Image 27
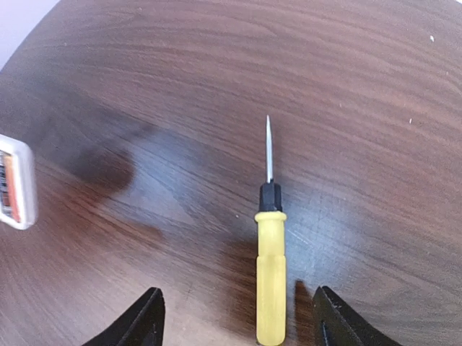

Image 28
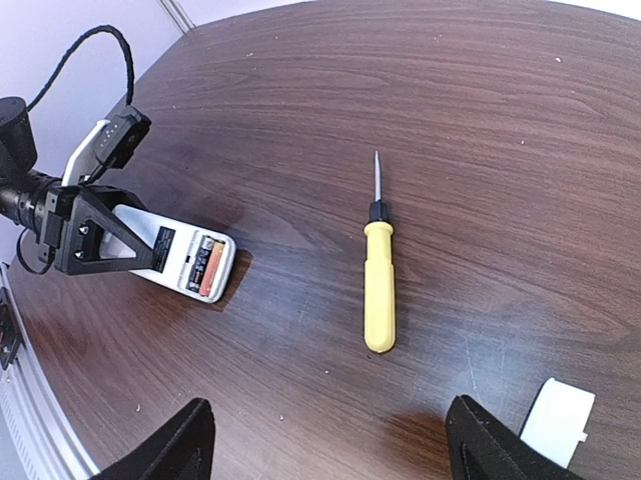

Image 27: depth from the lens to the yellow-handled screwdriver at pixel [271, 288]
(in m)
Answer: 0.125
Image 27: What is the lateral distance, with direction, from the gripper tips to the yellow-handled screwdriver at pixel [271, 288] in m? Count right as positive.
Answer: 0.019
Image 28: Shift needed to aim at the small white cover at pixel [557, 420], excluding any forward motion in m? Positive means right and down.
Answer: 0.123, 0.057
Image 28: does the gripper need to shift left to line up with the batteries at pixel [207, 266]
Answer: yep
